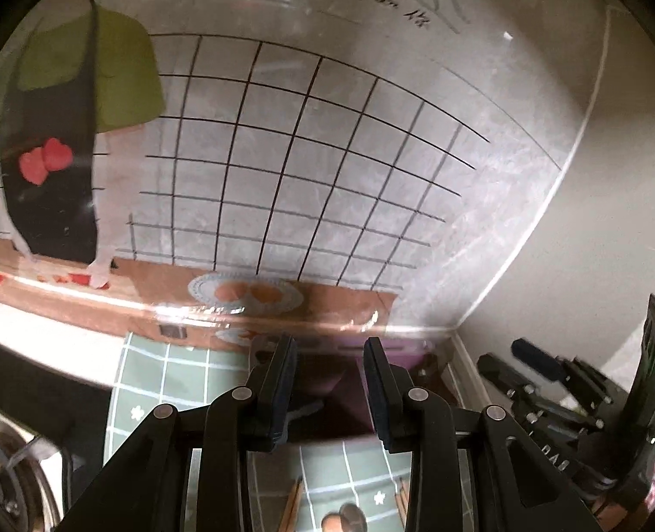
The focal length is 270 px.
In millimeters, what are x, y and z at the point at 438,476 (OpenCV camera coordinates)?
(26, 48, 43)

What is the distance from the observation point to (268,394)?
77 millimetres

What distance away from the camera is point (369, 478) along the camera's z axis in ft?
0.719

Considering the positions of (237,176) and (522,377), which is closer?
(522,377)

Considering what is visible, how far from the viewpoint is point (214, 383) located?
255mm

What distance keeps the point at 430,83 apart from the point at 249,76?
12.8 cm

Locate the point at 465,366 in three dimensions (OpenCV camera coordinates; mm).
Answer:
(202, 146, 332)

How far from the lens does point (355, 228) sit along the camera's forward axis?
22.9 centimetres

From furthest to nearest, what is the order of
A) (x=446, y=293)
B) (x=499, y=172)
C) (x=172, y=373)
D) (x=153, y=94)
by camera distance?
(x=446, y=293) → (x=172, y=373) → (x=499, y=172) → (x=153, y=94)

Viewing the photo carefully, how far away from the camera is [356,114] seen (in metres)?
0.165

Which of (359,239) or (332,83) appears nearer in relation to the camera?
(332,83)

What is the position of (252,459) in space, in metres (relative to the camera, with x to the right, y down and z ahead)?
(-0.076, 0.191, 0.205)

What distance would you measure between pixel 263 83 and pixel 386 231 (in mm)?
163

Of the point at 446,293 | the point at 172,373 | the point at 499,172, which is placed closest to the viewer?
the point at 499,172

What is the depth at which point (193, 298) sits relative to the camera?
0.245m

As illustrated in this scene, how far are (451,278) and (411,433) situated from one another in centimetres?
27.1

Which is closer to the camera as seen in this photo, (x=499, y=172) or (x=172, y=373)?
(x=499, y=172)

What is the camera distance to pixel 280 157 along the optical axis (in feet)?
0.580

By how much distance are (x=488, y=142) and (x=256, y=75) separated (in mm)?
198

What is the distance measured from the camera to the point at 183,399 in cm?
22.6

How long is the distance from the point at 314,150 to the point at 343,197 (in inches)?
1.81

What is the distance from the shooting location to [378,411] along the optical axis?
0.079 metres

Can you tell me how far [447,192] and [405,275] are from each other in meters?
0.102
